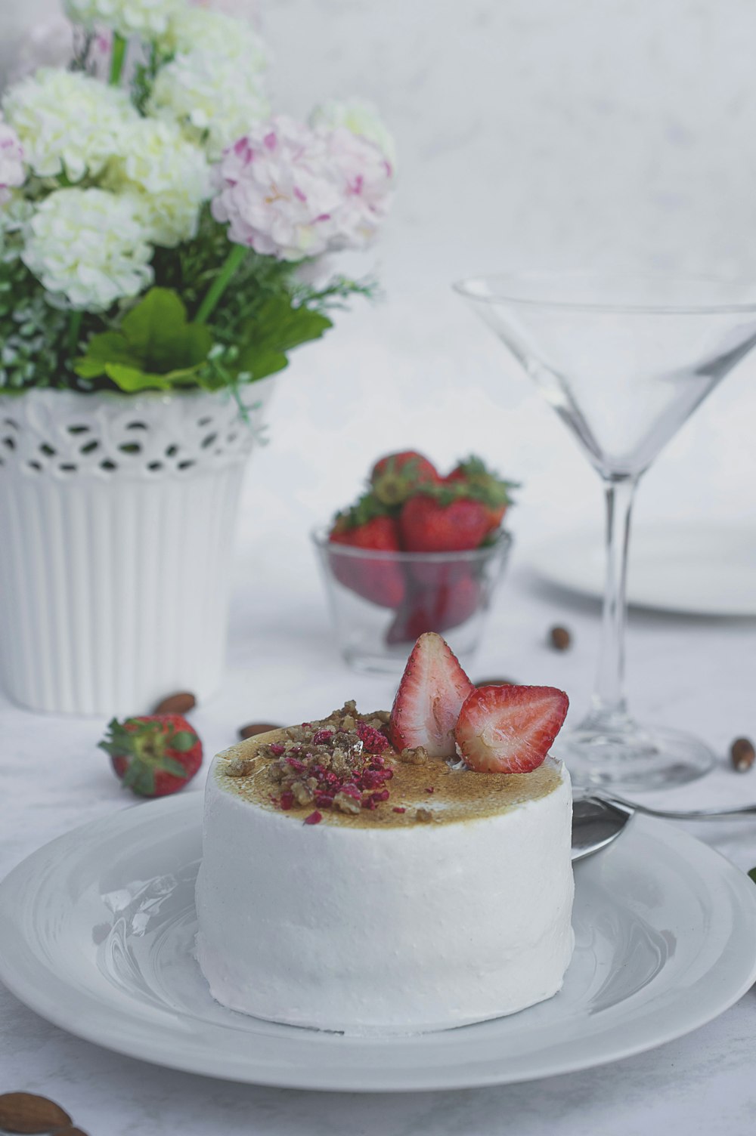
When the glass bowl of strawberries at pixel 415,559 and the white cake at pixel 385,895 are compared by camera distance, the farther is the glass bowl of strawberries.
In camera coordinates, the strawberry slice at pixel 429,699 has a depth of 58.1 centimeters.
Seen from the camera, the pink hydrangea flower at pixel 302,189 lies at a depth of 67.7 centimeters.
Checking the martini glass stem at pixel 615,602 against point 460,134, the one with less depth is the martini glass stem at pixel 615,602.
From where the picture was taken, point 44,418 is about 73.4 centimeters away.
